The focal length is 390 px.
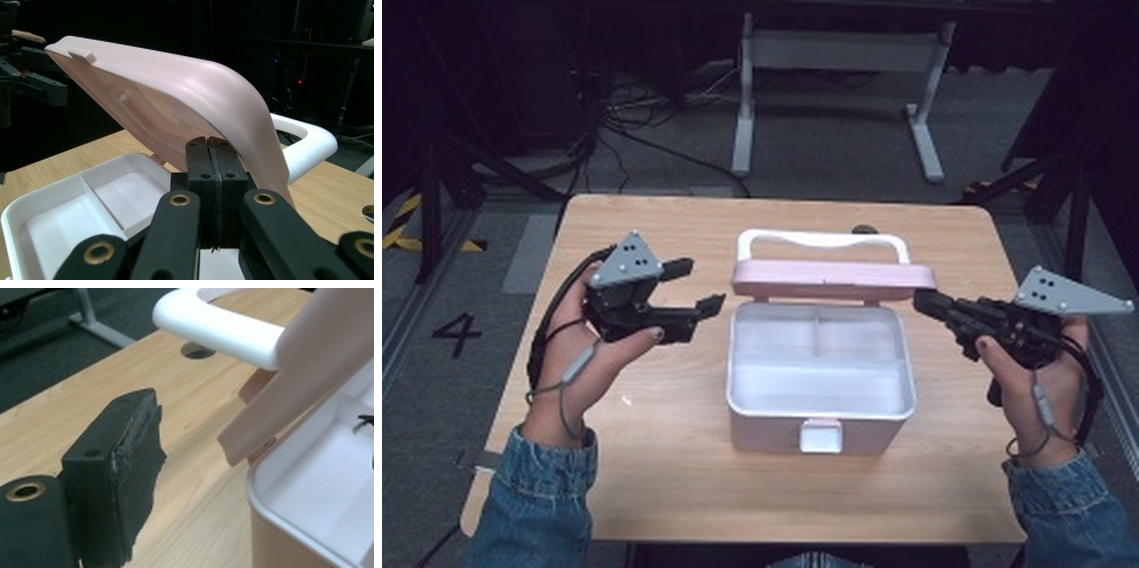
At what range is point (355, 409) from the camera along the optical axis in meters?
0.241

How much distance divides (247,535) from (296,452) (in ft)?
0.394

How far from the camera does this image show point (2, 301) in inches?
64.42

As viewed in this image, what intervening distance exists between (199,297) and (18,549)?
138 mm

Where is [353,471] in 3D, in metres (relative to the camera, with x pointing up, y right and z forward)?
(-0.026, 0.100, 0.220)

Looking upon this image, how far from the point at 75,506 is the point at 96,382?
434 millimetres

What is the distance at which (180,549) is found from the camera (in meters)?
0.317

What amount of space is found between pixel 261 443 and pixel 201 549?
0.180m

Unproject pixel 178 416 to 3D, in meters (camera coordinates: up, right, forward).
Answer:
(0.013, -0.008, 0.437)

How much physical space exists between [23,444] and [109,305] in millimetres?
1835

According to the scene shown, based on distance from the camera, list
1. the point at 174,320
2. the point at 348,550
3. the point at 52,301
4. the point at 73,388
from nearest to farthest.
the point at 174,320, the point at 348,550, the point at 73,388, the point at 52,301

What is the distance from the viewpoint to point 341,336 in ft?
0.357

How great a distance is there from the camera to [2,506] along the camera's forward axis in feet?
0.234

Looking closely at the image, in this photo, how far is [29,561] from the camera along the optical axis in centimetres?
5.9

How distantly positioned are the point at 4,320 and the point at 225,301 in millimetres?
1747

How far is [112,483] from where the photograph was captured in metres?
0.079

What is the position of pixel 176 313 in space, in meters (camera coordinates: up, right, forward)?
(0.047, -0.004, 0.160)

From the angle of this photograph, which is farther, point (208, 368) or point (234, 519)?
point (208, 368)

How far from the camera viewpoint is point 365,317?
0.101 meters

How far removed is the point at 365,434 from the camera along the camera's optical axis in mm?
237

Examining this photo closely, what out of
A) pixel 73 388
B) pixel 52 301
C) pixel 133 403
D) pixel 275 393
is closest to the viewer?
pixel 133 403

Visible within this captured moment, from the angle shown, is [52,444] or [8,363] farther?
[8,363]
